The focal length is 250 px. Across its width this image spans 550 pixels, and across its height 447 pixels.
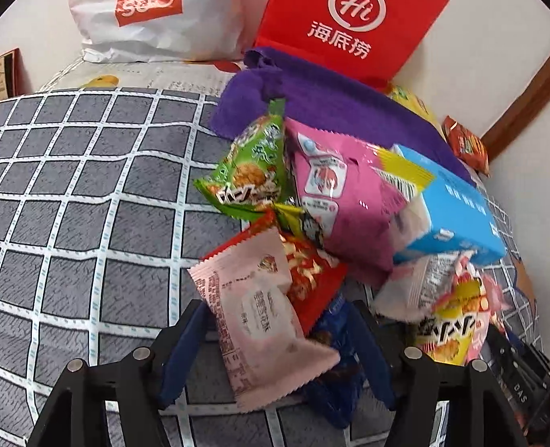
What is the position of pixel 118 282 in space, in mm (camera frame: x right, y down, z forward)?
(-81, 29, 107)

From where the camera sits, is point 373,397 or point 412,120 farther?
point 412,120

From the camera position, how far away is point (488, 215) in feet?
0.612

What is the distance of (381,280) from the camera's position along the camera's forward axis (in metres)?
0.162

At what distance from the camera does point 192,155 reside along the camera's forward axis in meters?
0.171

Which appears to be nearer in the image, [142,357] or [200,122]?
[142,357]

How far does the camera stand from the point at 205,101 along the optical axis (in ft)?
0.676

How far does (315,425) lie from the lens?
0.092 m

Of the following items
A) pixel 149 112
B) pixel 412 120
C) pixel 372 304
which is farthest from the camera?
pixel 412 120

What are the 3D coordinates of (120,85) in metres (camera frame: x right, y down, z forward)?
(-0.171, -0.156, 0.204)

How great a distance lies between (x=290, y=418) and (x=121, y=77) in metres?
0.350

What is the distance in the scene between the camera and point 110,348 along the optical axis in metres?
0.086

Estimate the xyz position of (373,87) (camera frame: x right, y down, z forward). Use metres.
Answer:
(0.160, -0.225, 0.340)

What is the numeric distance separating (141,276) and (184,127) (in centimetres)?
12.4

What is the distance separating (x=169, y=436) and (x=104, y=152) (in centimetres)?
18.4

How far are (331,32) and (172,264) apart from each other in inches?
14.10

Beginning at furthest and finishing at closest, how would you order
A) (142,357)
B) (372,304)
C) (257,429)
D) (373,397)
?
(372,304) > (373,397) > (257,429) > (142,357)

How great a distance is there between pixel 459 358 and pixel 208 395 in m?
0.142

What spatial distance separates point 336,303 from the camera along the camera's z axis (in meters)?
0.129

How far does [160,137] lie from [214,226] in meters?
0.088

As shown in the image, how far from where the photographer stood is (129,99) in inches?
6.93

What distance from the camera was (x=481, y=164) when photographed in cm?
47.2

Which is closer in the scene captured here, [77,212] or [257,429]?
[257,429]
